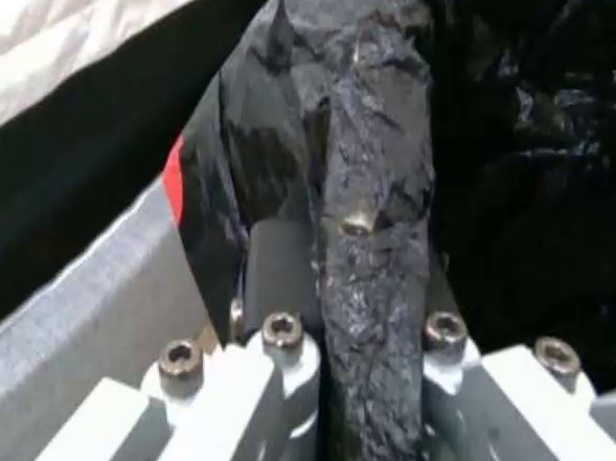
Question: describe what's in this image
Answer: A gripper with white and grey parts is up against crinkled, shiny black plastic, with a grey edge and some pale material off to the left.

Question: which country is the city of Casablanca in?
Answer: Morocco

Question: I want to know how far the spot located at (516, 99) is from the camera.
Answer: 7.1 in

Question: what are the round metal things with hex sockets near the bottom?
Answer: socket head bolts

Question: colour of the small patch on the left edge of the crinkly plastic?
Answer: red

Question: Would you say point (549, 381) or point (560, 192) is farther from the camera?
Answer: Point (560, 192)

